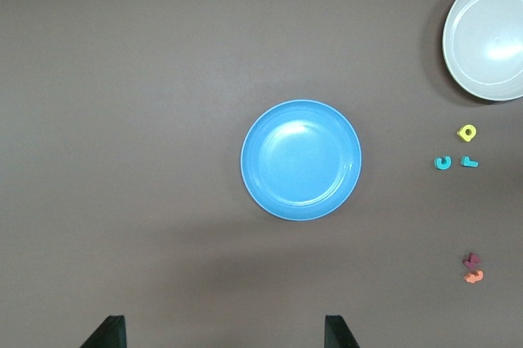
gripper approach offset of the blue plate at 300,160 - 16.1 in
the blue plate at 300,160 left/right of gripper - right
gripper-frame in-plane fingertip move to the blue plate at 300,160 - right by 3.8 in / up by 3.3 in
